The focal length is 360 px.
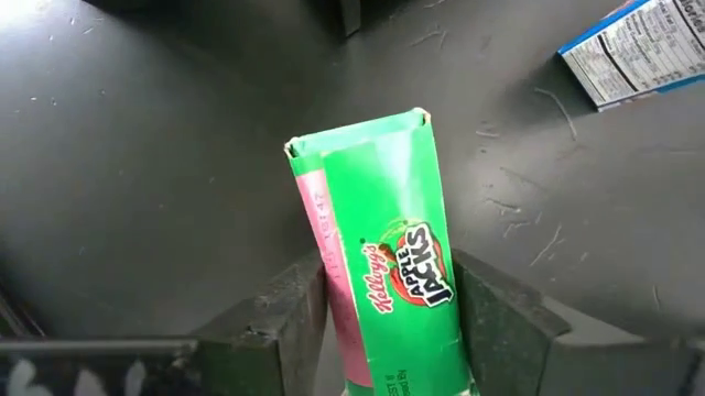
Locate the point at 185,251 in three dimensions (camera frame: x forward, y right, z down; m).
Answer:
(0.220, -0.105, 0.031)

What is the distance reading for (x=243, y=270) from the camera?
0.723ft

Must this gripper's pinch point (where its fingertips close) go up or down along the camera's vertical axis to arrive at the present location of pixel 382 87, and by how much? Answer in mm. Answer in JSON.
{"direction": "up", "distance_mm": 87}

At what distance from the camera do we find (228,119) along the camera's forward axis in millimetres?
215

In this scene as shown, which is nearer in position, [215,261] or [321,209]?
[321,209]

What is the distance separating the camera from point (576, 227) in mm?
216

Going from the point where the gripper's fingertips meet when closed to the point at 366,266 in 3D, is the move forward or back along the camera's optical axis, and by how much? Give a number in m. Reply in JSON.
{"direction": "back", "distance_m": 0.025}

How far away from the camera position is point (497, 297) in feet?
0.242

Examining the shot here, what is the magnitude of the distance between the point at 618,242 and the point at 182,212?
0.879 ft

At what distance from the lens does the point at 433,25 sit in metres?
0.210

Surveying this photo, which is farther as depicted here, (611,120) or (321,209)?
(611,120)

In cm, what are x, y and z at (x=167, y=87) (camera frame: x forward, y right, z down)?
(21.4, -11.3, -6.9)

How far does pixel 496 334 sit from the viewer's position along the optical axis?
75 millimetres

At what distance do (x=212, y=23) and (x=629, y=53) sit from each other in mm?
219

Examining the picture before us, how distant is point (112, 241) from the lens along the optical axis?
0.220 meters

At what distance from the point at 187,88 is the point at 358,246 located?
0.599 feet

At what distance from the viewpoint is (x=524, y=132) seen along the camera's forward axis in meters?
0.213

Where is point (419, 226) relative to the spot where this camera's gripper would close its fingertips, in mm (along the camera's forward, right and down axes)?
(-24, 5, -13)

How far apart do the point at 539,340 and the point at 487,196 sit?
0.165 meters

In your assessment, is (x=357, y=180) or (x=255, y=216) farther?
(x=255, y=216)

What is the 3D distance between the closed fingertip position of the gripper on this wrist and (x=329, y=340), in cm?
13.4

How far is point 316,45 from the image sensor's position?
0.212 m

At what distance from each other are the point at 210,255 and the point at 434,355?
173 millimetres

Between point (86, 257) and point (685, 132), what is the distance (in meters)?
0.374

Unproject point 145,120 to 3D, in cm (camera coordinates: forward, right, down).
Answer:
(21.6, -12.8, -4.9)
